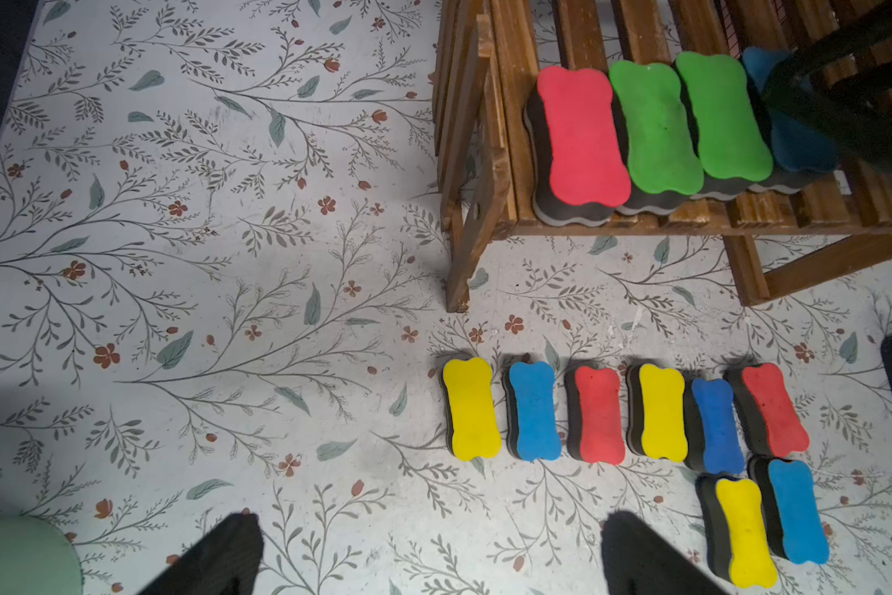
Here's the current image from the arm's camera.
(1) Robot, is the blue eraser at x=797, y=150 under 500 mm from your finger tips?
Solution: Yes.
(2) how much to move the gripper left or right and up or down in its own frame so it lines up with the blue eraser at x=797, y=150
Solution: Right: 180 mm, then up: 79 mm.
